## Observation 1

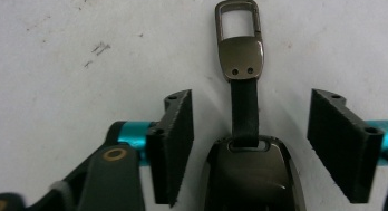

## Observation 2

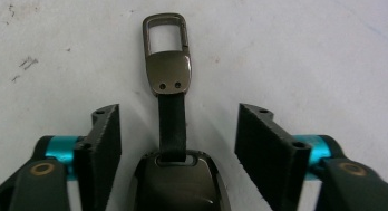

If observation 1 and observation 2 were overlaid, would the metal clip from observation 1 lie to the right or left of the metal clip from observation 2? right
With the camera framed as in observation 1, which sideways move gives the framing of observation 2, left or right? right
